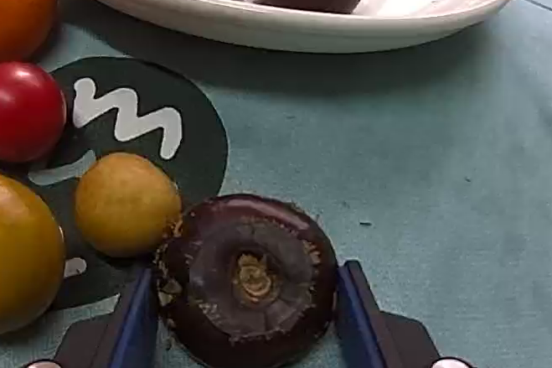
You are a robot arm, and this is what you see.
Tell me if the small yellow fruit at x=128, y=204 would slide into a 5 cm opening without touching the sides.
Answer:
Yes
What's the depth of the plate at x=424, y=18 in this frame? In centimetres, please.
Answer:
15.6 cm
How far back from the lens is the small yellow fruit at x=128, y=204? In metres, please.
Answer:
0.121 m
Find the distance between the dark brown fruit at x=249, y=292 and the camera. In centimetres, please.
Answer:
11.3 cm
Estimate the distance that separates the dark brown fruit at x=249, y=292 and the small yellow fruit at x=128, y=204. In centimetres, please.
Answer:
3.6 cm
